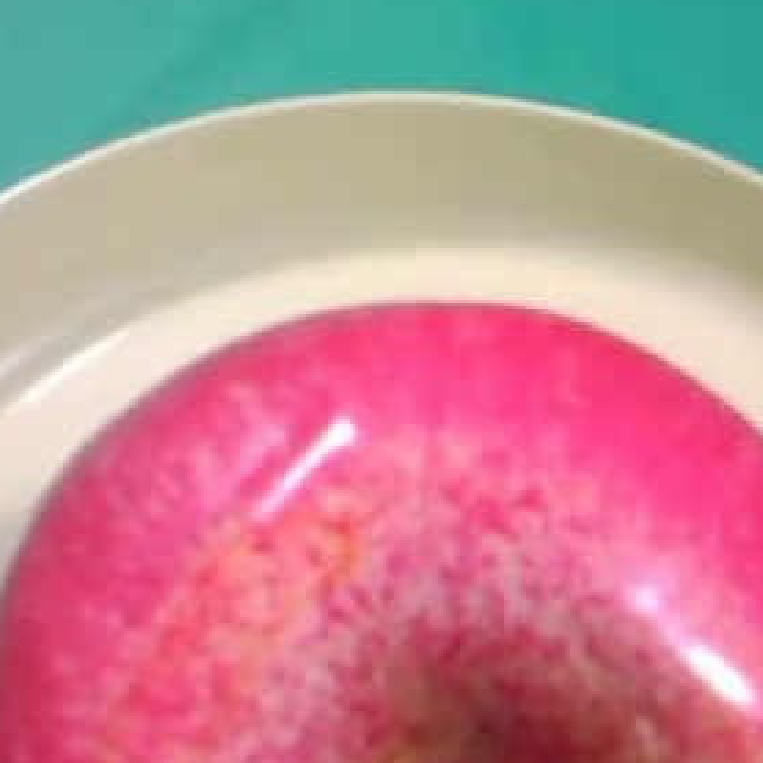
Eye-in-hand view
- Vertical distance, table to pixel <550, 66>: 0.0 cm
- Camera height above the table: 17.4 cm
